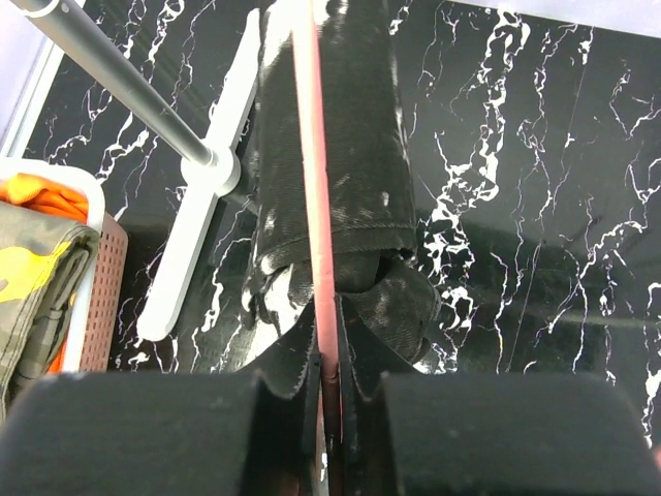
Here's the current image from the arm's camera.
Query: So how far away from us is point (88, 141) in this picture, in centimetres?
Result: 47.4 centimetres or so.
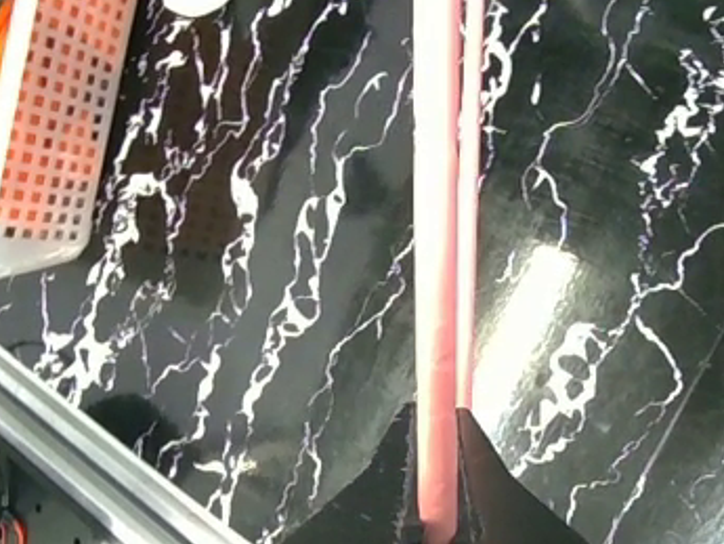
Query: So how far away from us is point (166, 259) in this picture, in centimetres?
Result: 51.7 centimetres or so.
